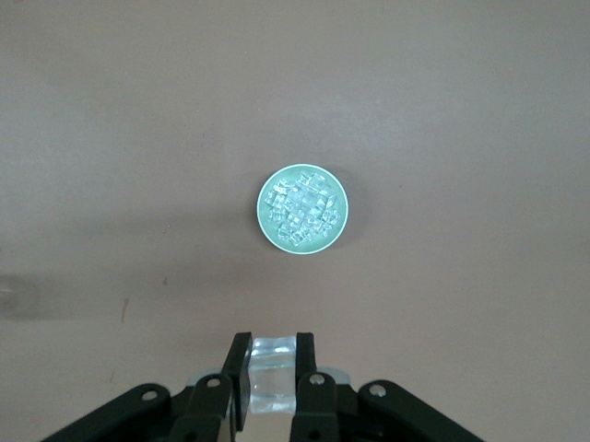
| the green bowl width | 13.6 cm |
